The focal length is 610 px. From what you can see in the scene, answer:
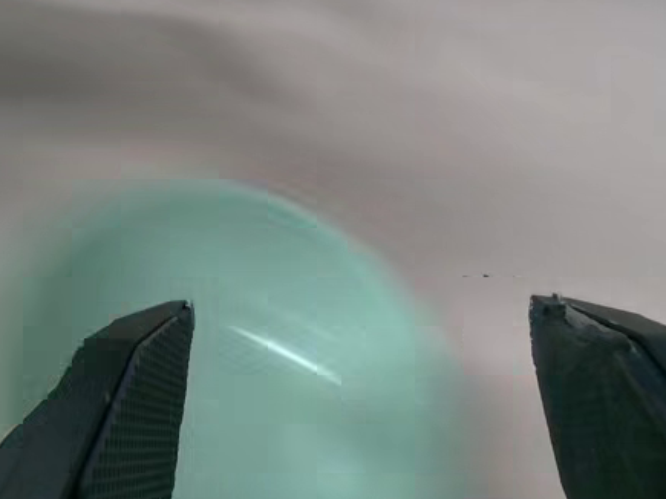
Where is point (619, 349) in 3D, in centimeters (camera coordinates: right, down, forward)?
(3.5, 1.2, 7.5)

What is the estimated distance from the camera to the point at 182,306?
0.10 meters

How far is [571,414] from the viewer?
0.09m

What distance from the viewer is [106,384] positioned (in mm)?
69

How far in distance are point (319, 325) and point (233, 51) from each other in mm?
163

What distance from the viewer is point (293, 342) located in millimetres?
220

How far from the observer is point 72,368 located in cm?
7.4

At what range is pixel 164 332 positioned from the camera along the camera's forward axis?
0.09 meters

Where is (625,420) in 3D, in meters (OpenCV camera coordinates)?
(0.034, 0.020, 0.071)

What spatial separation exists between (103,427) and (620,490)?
60 millimetres

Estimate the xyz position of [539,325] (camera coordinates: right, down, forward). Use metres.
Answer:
(0.034, 0.012, 0.100)

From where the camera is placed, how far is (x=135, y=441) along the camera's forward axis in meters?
0.07

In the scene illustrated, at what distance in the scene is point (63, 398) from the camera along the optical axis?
0.223ft

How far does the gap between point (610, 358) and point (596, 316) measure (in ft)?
0.04

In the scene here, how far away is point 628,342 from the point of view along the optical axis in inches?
3.00
